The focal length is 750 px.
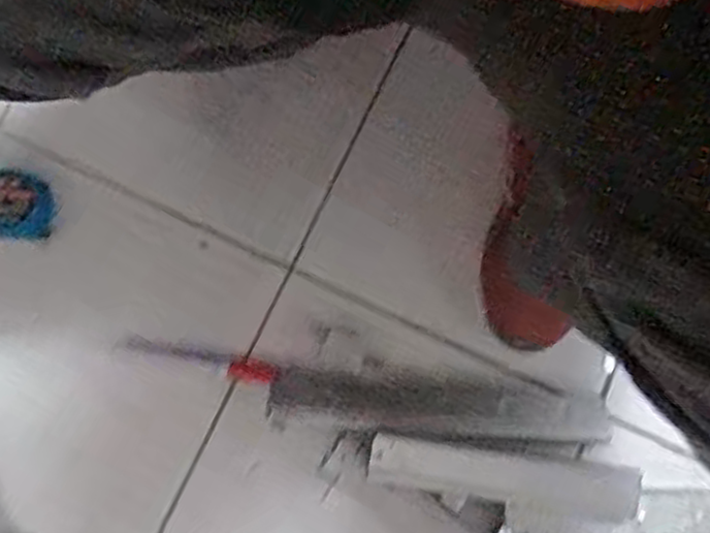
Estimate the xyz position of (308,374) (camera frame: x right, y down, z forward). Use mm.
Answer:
(-40, 92, 639)

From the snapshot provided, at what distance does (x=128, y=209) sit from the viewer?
2.194 ft

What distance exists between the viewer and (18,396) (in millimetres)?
636

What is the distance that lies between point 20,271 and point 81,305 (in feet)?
0.198

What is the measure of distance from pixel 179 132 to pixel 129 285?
0.145m

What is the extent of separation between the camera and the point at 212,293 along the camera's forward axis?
668mm

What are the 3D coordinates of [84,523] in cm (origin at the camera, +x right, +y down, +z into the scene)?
(-22.4, 21.2, 61.9)

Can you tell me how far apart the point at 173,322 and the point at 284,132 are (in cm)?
19.8

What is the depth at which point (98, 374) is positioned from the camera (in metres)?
0.648

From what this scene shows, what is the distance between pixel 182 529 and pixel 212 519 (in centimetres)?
2.6

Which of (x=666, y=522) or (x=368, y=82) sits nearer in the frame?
(x=666, y=522)

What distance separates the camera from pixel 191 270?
2.203ft

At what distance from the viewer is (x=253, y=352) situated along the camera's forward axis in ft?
2.137

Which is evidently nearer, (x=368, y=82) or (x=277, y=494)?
(x=277, y=494)

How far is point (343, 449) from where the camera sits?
0.626m

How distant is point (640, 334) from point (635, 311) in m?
0.013

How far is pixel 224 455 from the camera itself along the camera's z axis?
0.633 metres

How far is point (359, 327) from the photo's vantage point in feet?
2.149

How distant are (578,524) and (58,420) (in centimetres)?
44.9

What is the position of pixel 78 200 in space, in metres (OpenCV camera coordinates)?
(-0.243, -0.058, 0.659)
